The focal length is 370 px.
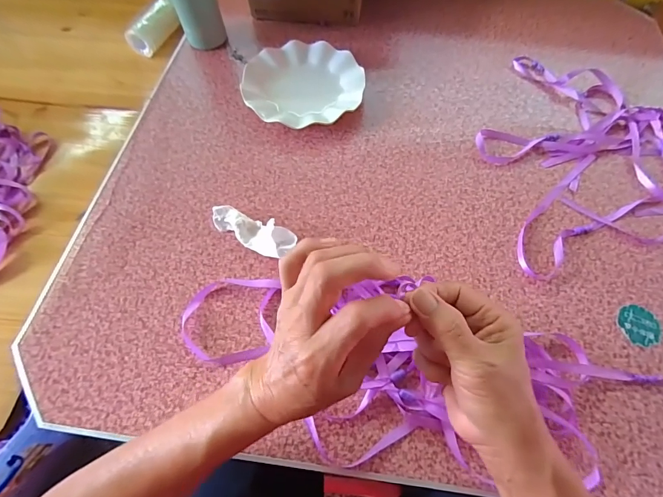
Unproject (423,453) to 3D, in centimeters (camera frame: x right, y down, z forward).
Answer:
(8.7, 19.2, 34.7)

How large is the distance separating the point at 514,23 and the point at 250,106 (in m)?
0.50

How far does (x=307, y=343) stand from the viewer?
231mm

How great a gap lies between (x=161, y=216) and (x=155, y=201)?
25 mm

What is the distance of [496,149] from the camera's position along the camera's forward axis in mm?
511

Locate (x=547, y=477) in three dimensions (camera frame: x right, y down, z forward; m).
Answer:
(0.136, 0.143, 0.229)

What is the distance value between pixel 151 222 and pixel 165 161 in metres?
0.10

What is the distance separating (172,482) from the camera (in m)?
0.28

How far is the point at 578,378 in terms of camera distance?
0.37 m

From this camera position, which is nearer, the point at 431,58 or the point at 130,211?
the point at 130,211

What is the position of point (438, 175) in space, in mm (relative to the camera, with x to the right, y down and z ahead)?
(147, -100, 492)

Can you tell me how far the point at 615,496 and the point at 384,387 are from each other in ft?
0.73

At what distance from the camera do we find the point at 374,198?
0.48 metres

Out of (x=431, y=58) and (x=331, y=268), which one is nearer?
(x=331, y=268)

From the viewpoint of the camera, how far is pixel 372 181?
1.608ft

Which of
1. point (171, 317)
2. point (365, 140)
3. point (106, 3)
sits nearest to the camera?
point (171, 317)

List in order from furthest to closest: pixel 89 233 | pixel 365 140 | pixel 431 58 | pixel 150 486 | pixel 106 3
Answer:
pixel 106 3, pixel 431 58, pixel 365 140, pixel 89 233, pixel 150 486

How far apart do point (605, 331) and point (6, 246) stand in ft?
2.35

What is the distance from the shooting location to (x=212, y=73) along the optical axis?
58.8 centimetres

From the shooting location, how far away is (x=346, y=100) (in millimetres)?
535

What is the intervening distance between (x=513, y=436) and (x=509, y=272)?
236mm

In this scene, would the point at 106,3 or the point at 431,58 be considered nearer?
the point at 431,58

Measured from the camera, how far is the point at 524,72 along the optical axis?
1.900 feet
